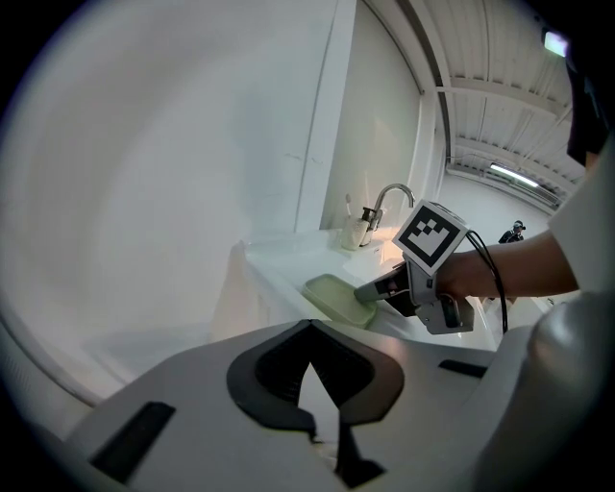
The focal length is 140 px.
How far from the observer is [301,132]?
0.964 ft

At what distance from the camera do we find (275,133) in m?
0.260

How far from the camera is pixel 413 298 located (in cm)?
15.0

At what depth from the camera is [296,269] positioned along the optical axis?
0.976 ft

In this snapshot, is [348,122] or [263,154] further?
[348,122]

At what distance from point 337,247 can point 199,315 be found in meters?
0.441

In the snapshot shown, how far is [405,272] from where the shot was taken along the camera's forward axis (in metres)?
0.170

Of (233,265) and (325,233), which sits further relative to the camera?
(325,233)

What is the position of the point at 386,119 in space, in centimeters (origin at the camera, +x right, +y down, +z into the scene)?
(54.0, -87.2, 73.6)

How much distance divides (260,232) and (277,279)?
137 mm

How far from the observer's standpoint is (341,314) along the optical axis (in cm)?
20.1

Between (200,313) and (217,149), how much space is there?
0.371 m

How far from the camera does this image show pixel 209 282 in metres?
0.290

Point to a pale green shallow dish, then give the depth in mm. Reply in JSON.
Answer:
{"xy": [335, 294], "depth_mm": 242}

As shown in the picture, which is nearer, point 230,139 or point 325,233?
point 230,139

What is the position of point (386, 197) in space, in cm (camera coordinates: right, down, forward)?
(66.4, -41.1, 110.7)

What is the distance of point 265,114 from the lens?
230 millimetres

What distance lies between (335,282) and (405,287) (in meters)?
0.132
